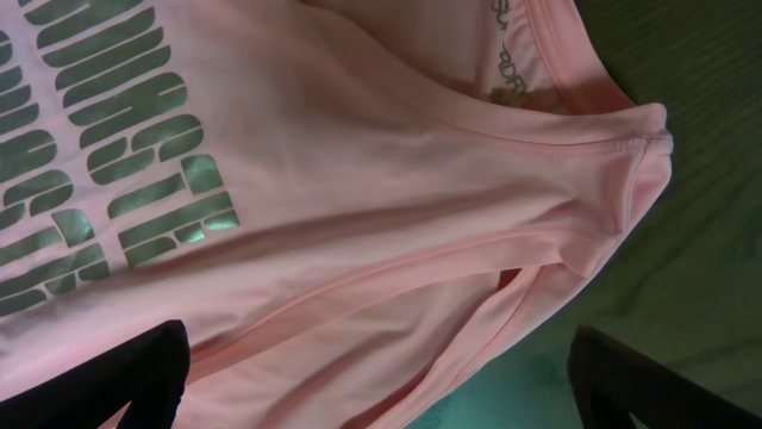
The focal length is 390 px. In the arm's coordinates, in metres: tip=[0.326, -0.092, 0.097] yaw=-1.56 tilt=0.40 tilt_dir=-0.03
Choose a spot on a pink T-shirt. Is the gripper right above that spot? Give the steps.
Pink T-shirt: pixel (276, 185)
Where the gripper would land: (374, 275)
Gap right in the image ≈ -0.051 m
Gap up in the image ≈ 0.046 m
Image right, in the arm's axes = (cos(yaw), sin(yaw)) = (cos(-1.56), sin(-1.56)) = (0.011, -1.000)
Image up, in the arm's axes = (-sin(yaw), cos(yaw)) = (1.000, 0.011)
Move = gap right × image right + gap up × image up = -0.051 × (0.011, -1.000) + 0.046 × (1.000, 0.011) = (0.045, 0.052) m
New position = tip + move = (0.326, -0.092) + (0.045, 0.052) = (0.371, -0.040) m
Distance to move = √(0.045² + 0.052²) = 0.069 m
Lined up (within 0.02 m)? 0.069 ≥ 0.02, so no
